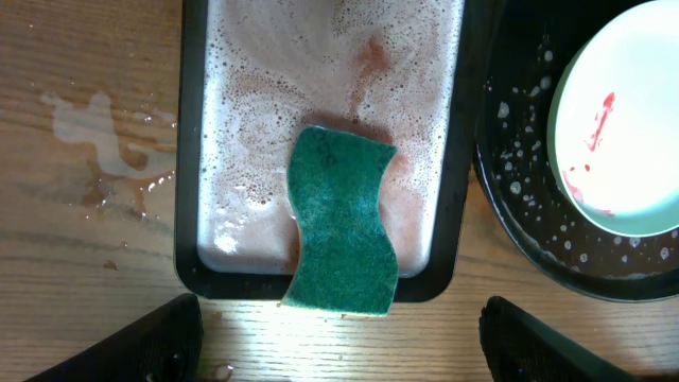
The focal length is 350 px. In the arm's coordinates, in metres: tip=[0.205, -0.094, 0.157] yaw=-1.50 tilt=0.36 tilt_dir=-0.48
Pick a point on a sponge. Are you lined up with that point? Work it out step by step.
Sponge: pixel (342, 218)
Spot straight below the gripper: (301, 211)
Gap right in the image ~ 0.027 m
Gap up in the image ~ -0.004 m
Image right, in the arm's axes = (cos(yaw), sin(yaw)) = (cos(-1.50), sin(-1.50)) = (0.071, -0.997)
Image up, in the arm's axes = (-sin(yaw), cos(yaw)) = (0.997, 0.071)
Move = gap right * image right + gap up * image up = 0.027 * (0.071, -0.997) + (-0.004) * (0.997, 0.071) = (-0.002, -0.027) m
Target = tip + move = (0.205, -0.094) + (-0.002, -0.027) = (0.203, -0.121) m
Length of the move = sqrt((-0.002)**2 + (-0.027)**2) = 0.027 m
Lined up (within 0.02 m)? 0.027 >= 0.02, so no
